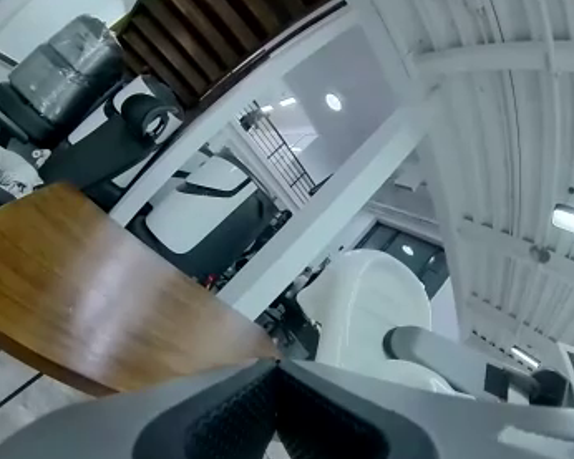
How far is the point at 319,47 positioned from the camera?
1.527 metres

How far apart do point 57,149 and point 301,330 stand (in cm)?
228.0

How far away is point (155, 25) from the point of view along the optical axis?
203.8cm

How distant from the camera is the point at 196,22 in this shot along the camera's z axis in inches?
75.79

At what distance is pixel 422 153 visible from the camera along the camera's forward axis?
2.137 metres

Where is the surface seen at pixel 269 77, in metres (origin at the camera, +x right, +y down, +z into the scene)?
(-0.103, -0.980, 1.467)

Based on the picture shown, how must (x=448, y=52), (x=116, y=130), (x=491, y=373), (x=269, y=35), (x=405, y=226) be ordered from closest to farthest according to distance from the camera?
1. (x=491, y=373)
2. (x=116, y=130)
3. (x=448, y=52)
4. (x=269, y=35)
5. (x=405, y=226)

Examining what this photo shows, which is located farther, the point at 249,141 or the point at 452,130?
the point at 249,141

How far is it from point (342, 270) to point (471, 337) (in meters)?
6.085

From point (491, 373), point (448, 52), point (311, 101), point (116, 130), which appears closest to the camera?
point (491, 373)

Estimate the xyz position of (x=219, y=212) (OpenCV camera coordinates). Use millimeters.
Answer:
(-472, -119, 1717)

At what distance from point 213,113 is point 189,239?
84.5cm

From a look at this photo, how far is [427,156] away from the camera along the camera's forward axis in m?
2.116

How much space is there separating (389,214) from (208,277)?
22.375ft

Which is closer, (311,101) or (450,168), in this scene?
(450,168)

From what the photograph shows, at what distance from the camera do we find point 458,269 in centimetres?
310.8

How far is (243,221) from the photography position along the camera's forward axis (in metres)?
1.822

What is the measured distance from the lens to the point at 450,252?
3008 millimetres

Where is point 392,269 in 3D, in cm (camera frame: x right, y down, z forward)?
(8.8, 3.3, 19.9)

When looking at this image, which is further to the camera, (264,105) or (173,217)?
(264,105)

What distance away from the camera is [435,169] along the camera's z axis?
216.5cm

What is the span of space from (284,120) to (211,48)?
5125 millimetres

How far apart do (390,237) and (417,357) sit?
809.2 cm
